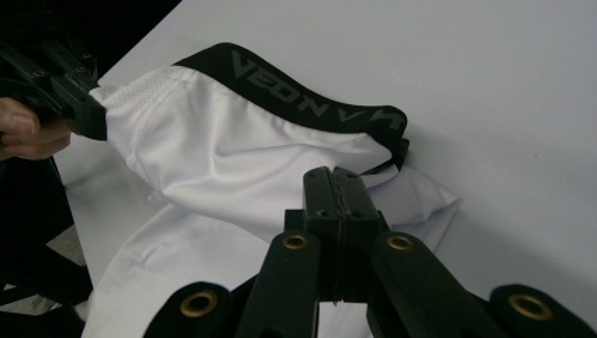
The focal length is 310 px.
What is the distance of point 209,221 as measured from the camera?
234 millimetres

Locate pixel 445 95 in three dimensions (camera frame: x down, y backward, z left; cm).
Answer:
(-4.8, -19.6, -9.5)

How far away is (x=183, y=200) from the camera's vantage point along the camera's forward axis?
0.163 m

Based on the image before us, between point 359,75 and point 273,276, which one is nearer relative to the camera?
point 273,276

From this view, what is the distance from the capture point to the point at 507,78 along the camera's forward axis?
183mm

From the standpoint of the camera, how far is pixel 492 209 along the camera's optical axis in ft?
0.493

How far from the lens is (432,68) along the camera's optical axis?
0.212m

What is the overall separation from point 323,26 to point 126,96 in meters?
0.200

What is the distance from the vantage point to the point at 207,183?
0.157 metres

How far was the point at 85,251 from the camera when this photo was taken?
0.956 ft

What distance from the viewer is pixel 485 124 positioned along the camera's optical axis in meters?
0.174

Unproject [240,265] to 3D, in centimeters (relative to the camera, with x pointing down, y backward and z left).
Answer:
(6.4, -20.1, 3.8)

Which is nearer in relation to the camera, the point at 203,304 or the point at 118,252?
the point at 203,304

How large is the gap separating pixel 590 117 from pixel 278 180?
158 millimetres

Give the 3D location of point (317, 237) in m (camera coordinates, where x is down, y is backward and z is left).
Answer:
(0.017, -0.077, -0.005)

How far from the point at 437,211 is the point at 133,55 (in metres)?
0.544

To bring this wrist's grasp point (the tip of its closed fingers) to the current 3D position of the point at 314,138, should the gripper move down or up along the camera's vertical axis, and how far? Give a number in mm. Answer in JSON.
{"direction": "up", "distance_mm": 22}

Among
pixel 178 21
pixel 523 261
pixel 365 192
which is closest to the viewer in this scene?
pixel 365 192

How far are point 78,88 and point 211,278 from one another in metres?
0.143

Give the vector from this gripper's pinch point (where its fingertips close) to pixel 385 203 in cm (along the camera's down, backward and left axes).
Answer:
(1.2, -5.3, -3.8)

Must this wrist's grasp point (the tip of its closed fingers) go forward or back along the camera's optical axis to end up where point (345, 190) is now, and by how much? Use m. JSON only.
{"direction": "back", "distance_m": 0.022}

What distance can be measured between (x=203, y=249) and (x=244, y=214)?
9.8 cm

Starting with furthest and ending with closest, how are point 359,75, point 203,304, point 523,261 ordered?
point 359,75 > point 523,261 > point 203,304

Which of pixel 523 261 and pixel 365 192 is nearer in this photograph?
pixel 365 192

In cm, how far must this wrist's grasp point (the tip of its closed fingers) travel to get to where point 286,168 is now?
2.6

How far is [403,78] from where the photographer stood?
8.64 inches

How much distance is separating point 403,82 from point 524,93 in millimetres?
73
